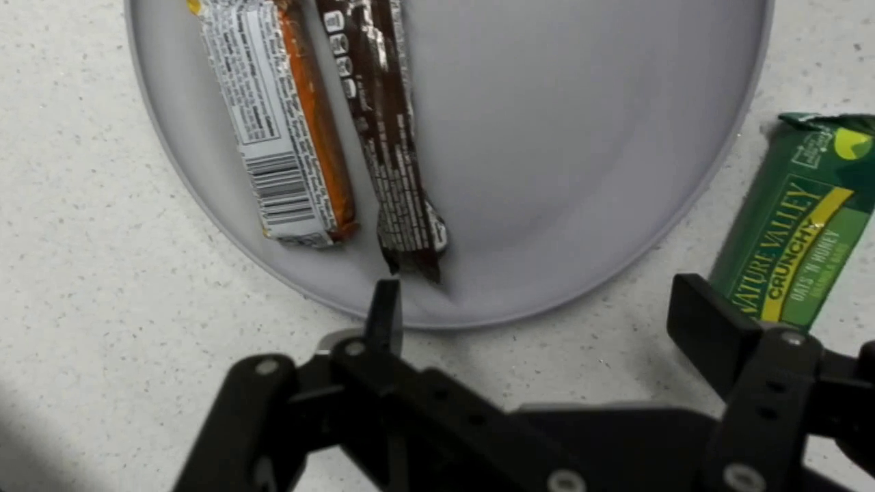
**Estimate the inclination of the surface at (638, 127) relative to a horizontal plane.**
3°

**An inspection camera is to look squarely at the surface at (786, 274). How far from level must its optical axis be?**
87°

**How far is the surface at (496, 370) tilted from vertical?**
90°

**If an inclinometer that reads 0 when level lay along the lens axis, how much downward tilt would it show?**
70°

